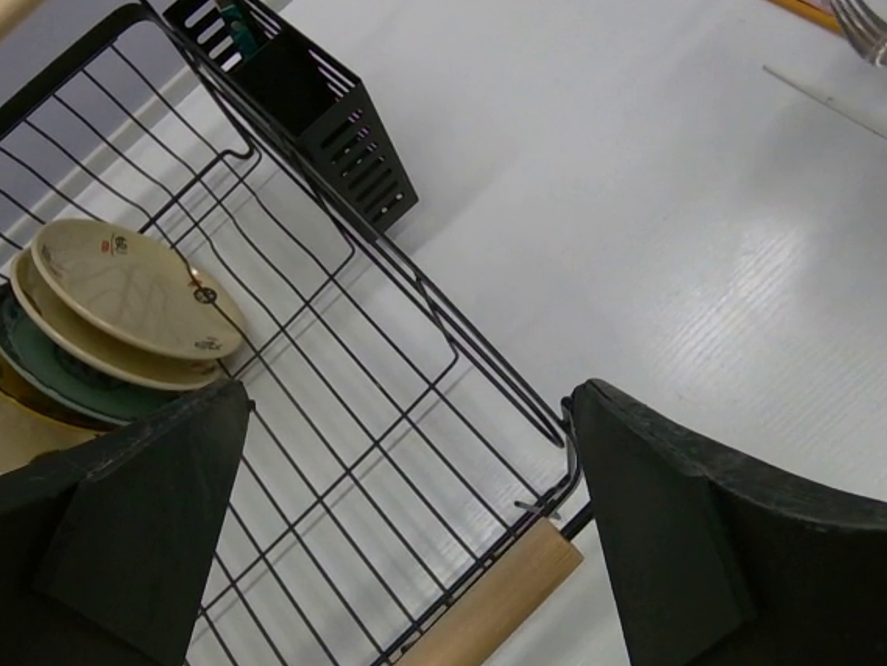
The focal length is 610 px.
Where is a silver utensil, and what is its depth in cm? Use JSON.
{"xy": [876, 39], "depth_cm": 40.9}
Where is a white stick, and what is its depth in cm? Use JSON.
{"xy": [858, 117], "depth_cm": 40.0}
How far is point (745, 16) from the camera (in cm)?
44.7
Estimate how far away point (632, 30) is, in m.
0.470
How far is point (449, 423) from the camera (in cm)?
41.1
